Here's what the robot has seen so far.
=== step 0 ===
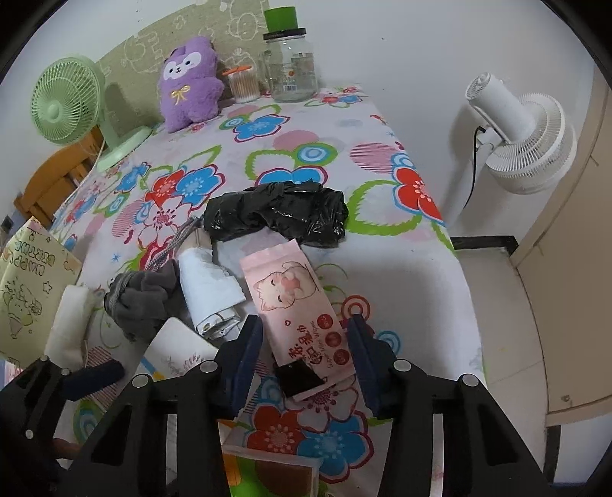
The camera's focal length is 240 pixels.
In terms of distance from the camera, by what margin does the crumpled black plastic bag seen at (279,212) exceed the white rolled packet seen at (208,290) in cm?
Depth difference is 2.1 centimetres.
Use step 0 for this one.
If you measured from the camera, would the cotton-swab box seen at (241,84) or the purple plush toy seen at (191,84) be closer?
The nearer one is the purple plush toy.
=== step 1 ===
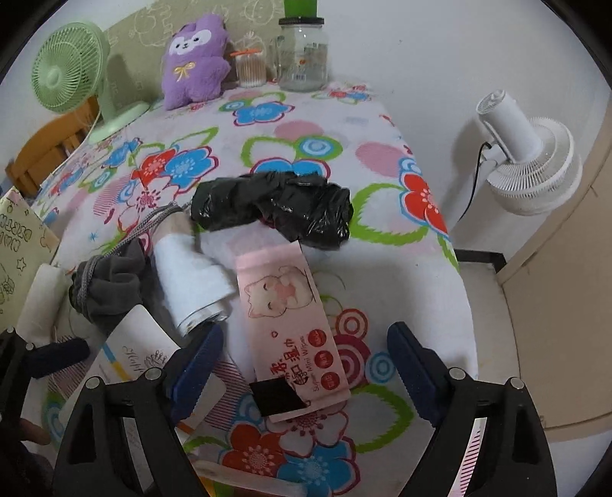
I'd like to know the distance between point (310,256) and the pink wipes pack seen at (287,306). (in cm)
It comes to 3.8 centimetres.
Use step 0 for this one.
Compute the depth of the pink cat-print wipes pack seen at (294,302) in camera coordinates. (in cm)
Approximately 13.0 centimetres.
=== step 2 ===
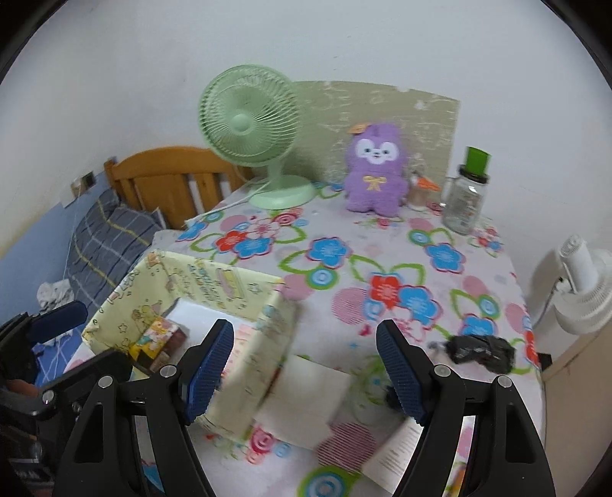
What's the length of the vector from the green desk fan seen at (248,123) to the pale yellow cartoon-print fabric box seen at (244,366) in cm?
Straight line: 38.7 centimetres.
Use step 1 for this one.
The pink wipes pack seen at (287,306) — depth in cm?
Maybe 11.7 centimetres.
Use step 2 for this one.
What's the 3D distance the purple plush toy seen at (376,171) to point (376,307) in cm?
Straight line: 29.0 centimetres.
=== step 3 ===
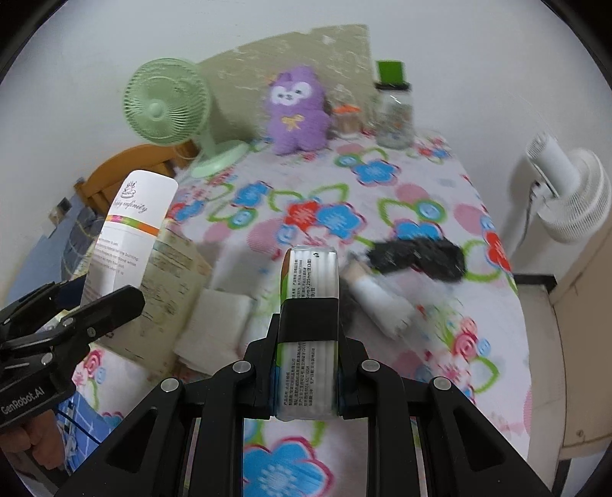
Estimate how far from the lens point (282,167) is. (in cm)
It's 44.5 centimetres away.
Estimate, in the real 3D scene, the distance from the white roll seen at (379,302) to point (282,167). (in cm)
I'd say 34.9 centimetres.
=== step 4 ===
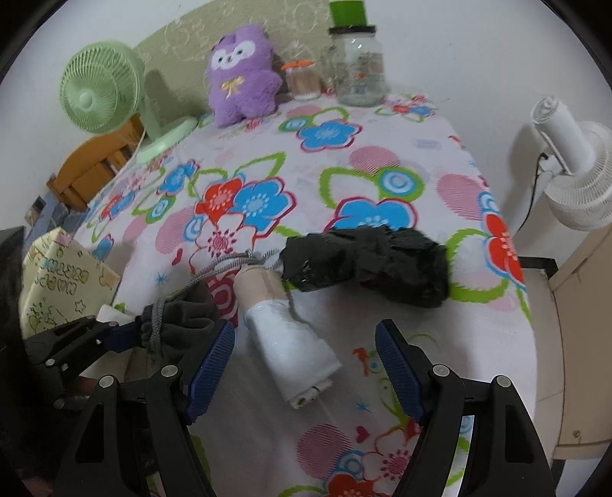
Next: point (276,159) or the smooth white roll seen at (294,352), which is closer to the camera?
Looks like the smooth white roll seen at (294,352).
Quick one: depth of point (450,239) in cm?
15.5 centimetres or so.
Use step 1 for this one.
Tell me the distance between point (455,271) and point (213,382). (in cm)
Just about 16.1 centimetres.
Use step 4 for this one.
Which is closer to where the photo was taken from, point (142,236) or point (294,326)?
The nearer one is point (294,326).
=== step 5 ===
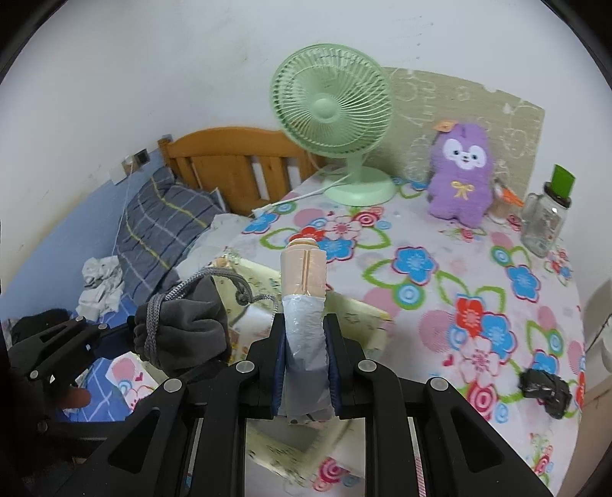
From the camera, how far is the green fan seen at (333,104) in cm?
That's 30.1 centimetres.
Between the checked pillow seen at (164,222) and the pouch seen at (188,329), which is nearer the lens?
the pouch
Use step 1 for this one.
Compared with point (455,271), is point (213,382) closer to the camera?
Yep.
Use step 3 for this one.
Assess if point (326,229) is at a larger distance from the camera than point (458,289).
Yep.
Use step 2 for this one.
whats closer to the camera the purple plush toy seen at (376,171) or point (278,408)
Point (278,408).
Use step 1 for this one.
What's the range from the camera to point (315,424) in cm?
9.2 centimetres.
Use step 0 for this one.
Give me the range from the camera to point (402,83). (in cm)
It's roughly 39.9 centimetres from the lens.
